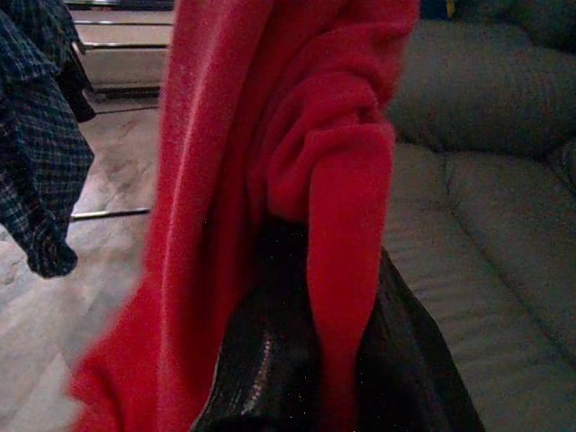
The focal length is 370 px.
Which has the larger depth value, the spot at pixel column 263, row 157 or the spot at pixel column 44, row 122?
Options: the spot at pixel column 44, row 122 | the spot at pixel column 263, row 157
the spot at pixel column 44, row 122

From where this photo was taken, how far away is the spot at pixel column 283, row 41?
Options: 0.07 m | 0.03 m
0.07 m

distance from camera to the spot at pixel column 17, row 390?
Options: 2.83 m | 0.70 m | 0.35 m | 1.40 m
0.70 m

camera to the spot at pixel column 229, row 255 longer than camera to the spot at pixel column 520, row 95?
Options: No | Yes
No

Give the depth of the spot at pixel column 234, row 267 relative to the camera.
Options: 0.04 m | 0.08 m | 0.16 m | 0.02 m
0.08 m

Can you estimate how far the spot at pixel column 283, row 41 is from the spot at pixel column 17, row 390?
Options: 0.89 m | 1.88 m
0.89 m

